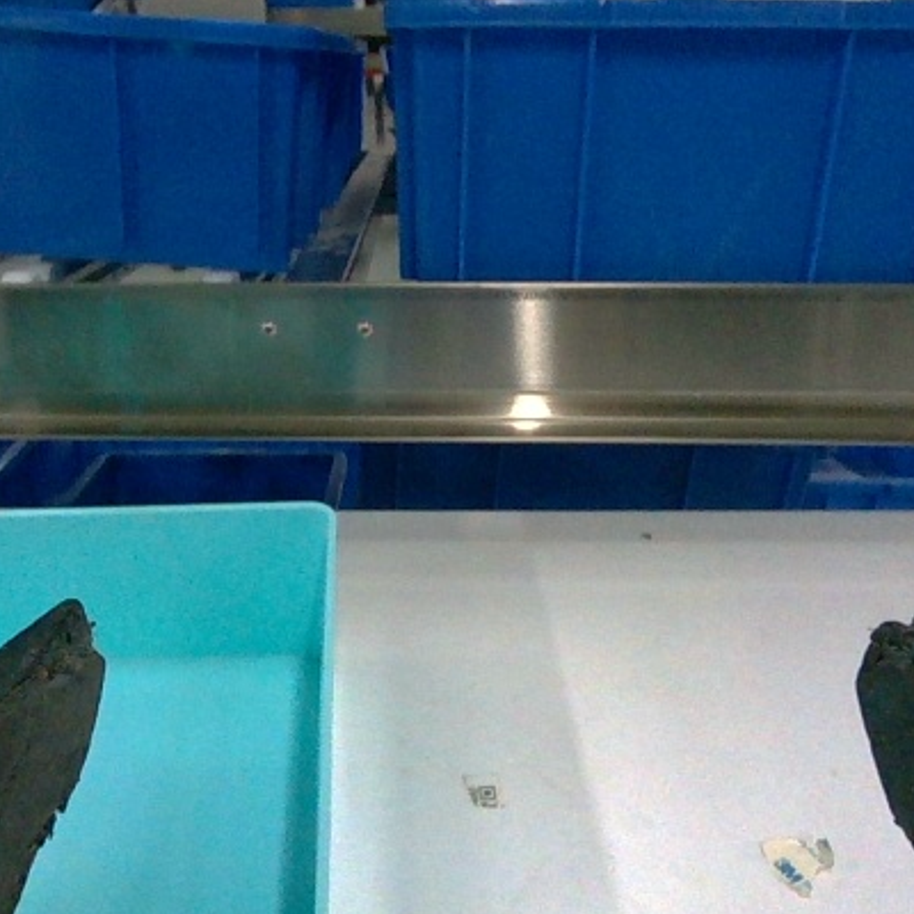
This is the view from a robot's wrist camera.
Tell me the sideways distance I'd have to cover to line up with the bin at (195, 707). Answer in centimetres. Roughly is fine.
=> 12 centimetres to the left to line up with the bin at (195, 707).
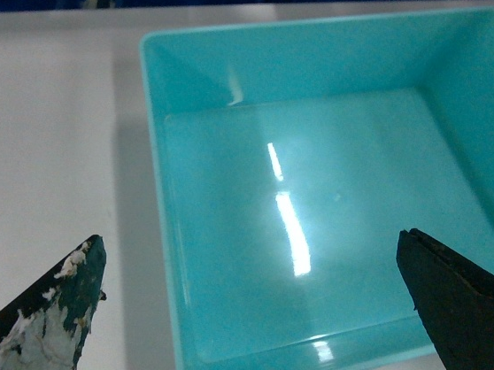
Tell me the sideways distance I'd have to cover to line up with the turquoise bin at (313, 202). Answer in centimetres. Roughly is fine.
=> 7 centimetres to the right to line up with the turquoise bin at (313, 202).
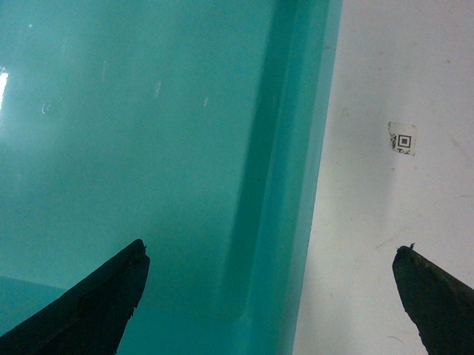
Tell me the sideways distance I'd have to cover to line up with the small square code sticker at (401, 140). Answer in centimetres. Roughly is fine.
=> 9 centimetres to the right to line up with the small square code sticker at (401, 140).
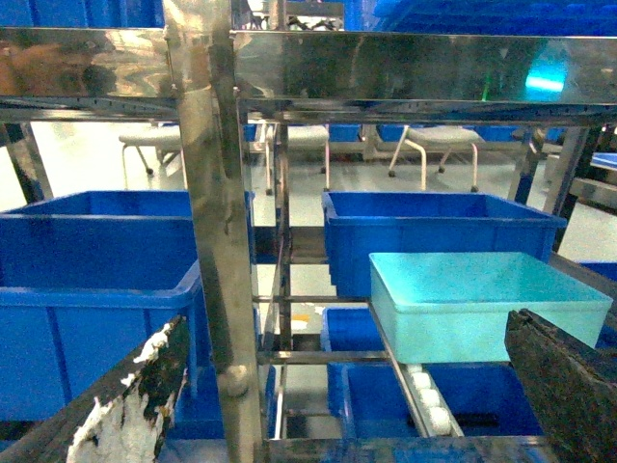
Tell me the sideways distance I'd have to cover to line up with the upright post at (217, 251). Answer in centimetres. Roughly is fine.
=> 8 centimetres to the left to line up with the upright post at (217, 251).
